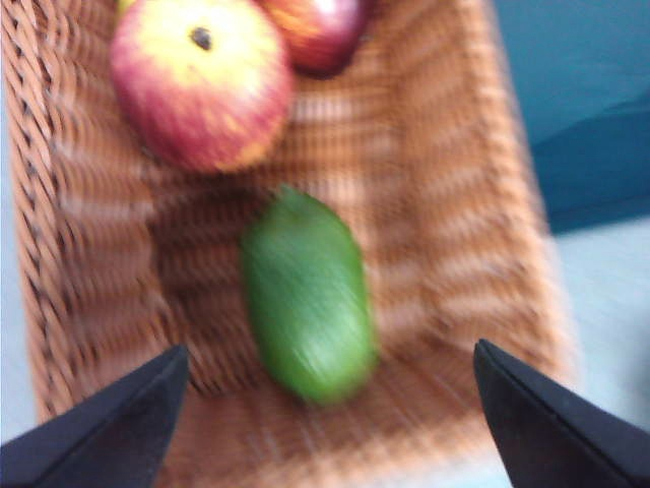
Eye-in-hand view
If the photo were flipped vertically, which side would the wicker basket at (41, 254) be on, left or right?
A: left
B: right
A
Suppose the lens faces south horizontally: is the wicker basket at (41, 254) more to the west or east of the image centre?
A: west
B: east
B
